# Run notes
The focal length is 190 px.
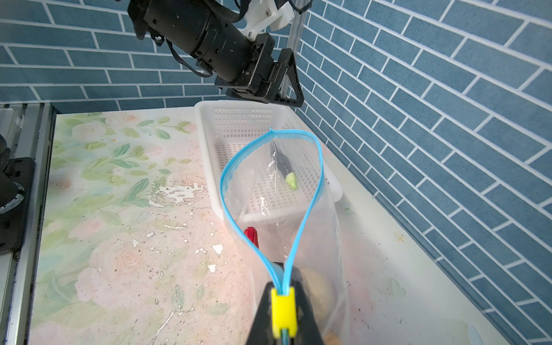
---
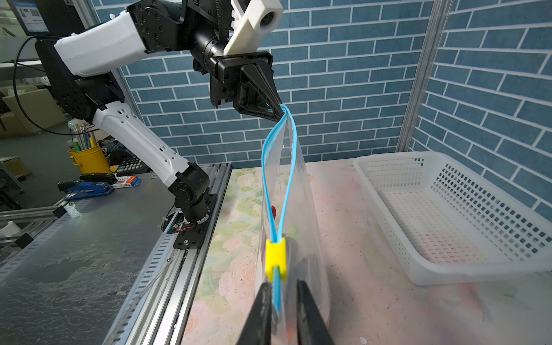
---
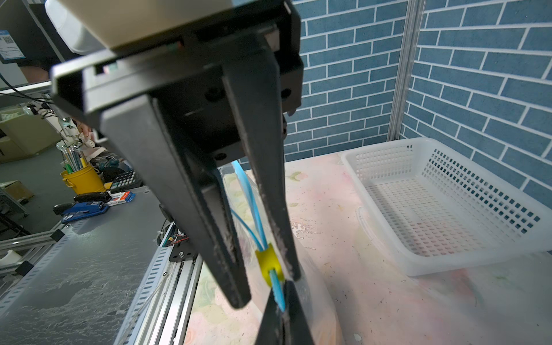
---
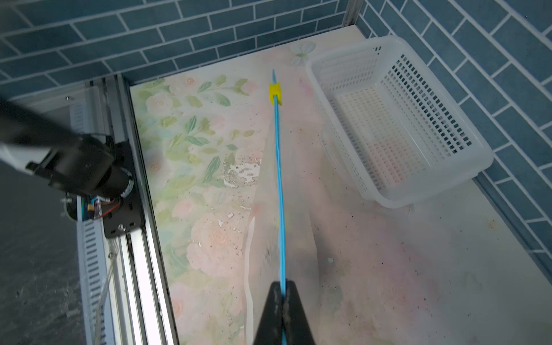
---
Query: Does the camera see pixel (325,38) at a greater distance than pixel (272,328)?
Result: Yes
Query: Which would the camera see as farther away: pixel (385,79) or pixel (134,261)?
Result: Pixel (385,79) lies farther out.
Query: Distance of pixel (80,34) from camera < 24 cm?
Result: No
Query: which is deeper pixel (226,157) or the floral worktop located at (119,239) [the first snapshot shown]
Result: Pixel (226,157) is further.
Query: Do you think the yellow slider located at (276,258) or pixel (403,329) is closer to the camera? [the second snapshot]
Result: Should be the yellow slider located at (276,258).
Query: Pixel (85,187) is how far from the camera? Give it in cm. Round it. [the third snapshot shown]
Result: It's roughly 77 cm from the lens.
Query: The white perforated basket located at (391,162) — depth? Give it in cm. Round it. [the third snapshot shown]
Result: 55 cm, roughly.
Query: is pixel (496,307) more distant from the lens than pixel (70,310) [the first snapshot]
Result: Yes
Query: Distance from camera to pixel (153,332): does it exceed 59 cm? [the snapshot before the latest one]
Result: No
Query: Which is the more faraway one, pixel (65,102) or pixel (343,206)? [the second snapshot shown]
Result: Pixel (343,206) is further.
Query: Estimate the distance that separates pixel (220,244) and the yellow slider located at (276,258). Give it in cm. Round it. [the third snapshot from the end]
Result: It comes to 45 cm.
